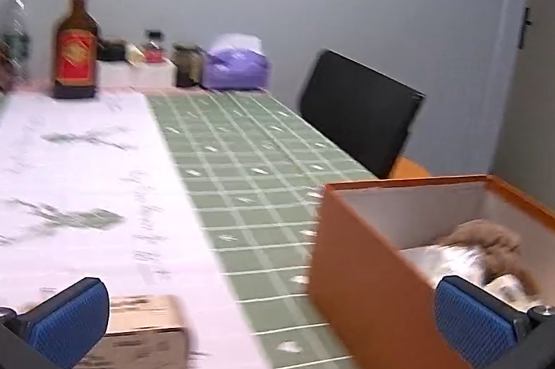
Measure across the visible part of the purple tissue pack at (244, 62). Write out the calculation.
Real size ≈ 15.6 cm
Edges: (203, 62), (269, 62)
Size in the image = 269 - 203 = 66 px
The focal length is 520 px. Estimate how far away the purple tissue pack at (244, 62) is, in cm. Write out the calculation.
Depth = focal length * real size / size in the image = 520 * 15.6 / 66 = 122.9 cm
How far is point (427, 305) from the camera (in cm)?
31.9
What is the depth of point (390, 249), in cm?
35.9
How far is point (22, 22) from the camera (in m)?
1.05
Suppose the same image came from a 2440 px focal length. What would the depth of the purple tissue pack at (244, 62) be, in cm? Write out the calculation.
Depth = focal length * real size / size in the image = 2440 * 15.6 / 66 = 576.7 cm
